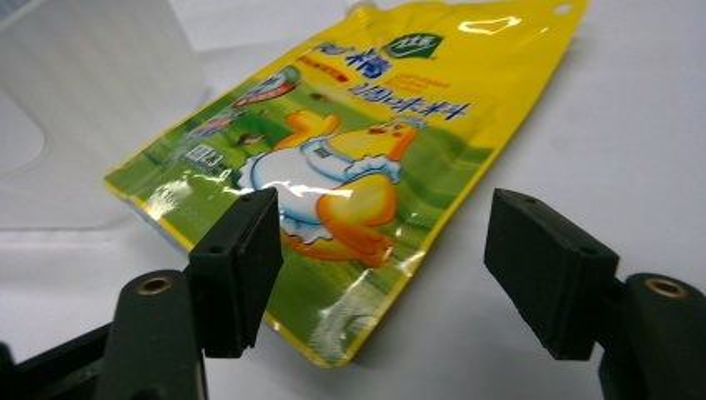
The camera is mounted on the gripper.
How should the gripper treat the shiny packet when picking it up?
Grip it gently but firmly, since it is flexible and its glossy surface may slip.
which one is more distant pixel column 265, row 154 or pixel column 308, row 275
Pixel column 265, row 154
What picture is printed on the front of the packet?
A cartoon chicken in an apron
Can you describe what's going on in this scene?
A glossy yellow and green seasoning packet lies on a pale surface, with a translucent plastic container beside it on the left. Two dark gripper jaws are open in the foreground, and neither appears to be holding anything.
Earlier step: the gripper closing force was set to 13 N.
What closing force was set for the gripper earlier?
13 N
